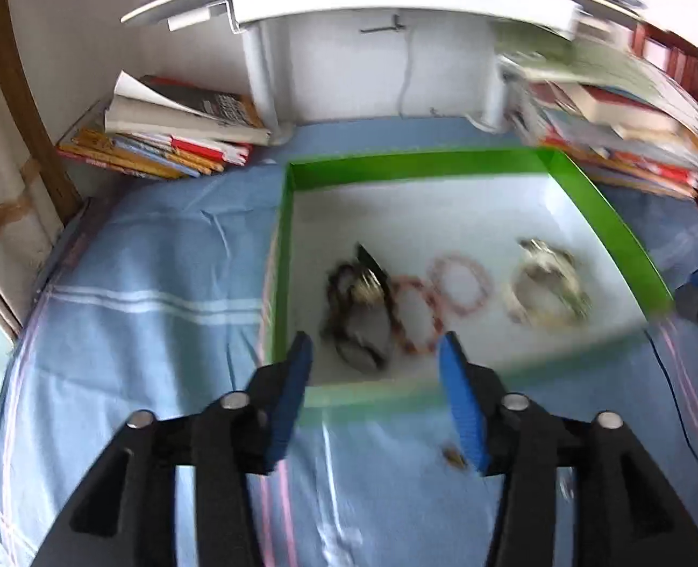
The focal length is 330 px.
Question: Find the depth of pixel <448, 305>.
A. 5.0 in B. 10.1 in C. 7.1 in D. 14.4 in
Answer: B

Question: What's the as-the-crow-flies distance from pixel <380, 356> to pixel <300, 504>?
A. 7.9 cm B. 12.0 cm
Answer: B

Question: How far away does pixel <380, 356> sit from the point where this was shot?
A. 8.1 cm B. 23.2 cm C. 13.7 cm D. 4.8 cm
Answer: B

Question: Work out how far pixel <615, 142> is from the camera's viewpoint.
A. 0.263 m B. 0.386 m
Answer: A

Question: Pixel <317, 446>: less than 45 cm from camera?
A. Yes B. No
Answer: A

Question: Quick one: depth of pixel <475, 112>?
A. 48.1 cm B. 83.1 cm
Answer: A

